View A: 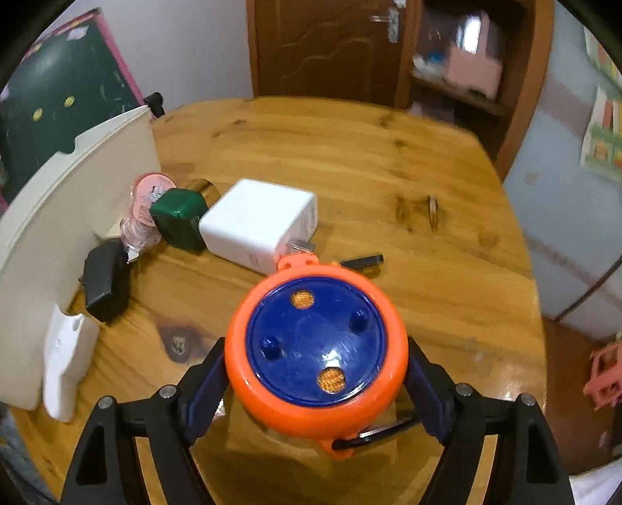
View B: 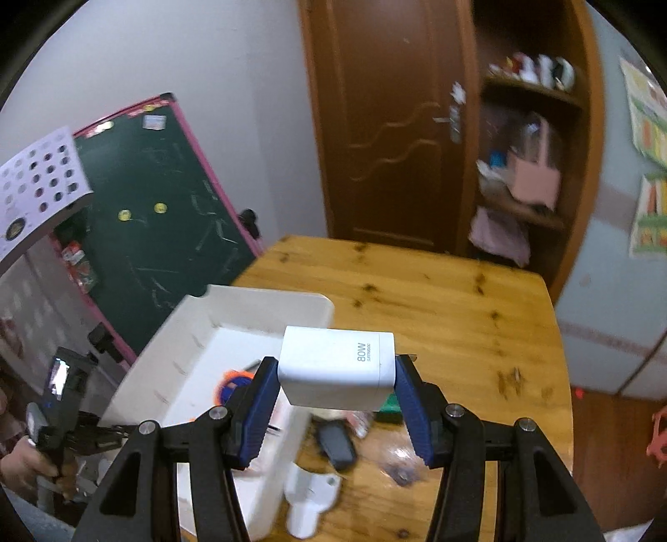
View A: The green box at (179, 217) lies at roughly 13 cm from the camera.
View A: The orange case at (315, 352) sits 8 cm from the camera.
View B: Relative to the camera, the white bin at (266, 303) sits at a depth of 37 cm.
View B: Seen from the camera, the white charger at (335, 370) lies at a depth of 11 cm.
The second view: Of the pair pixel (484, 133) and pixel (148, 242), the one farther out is pixel (484, 133).
